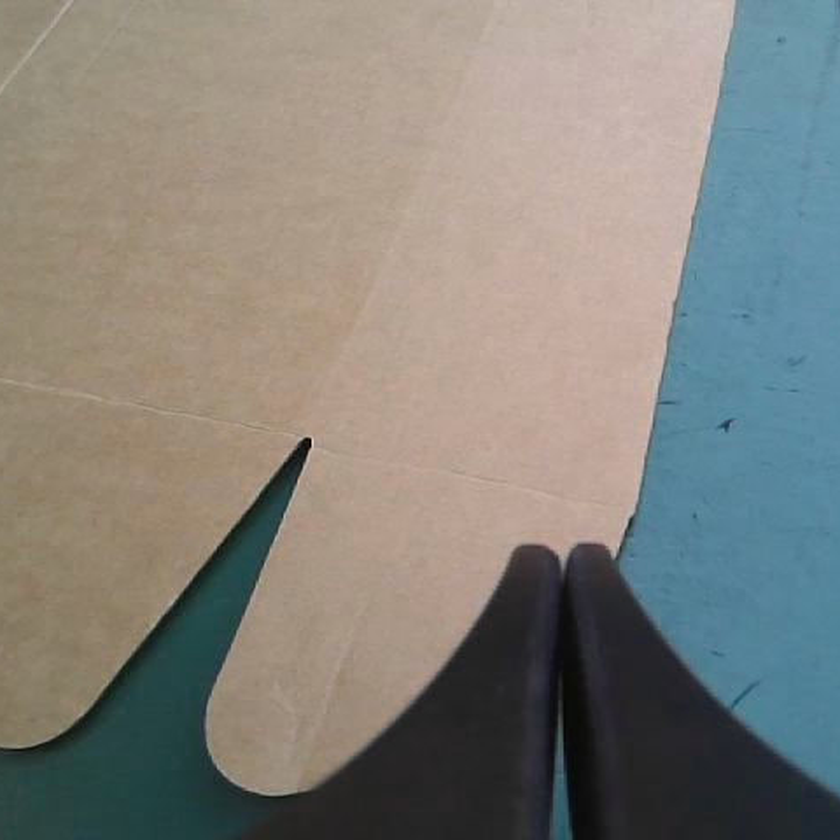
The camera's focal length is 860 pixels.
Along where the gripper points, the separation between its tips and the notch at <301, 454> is 0.134 metres.
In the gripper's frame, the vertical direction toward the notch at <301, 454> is down.
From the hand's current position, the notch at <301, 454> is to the left.
